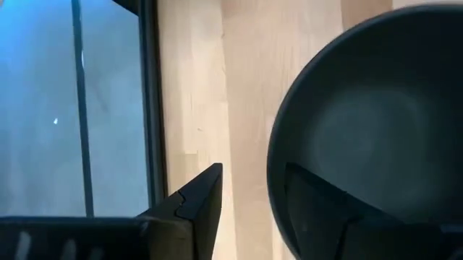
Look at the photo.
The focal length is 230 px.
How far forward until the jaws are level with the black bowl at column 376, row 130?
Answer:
2.9 inches
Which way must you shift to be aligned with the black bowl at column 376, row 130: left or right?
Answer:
right
